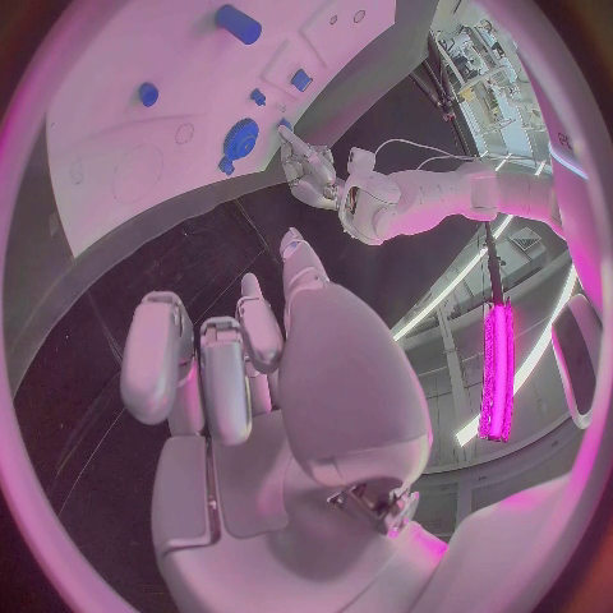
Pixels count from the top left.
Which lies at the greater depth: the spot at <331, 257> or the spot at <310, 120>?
the spot at <331, 257>
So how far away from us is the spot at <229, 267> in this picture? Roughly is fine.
845 mm
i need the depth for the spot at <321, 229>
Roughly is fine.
1013 mm
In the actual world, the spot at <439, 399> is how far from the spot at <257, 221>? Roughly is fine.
3076 mm
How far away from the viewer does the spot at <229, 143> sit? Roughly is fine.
190 mm
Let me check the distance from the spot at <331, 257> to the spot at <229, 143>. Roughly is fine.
953 mm
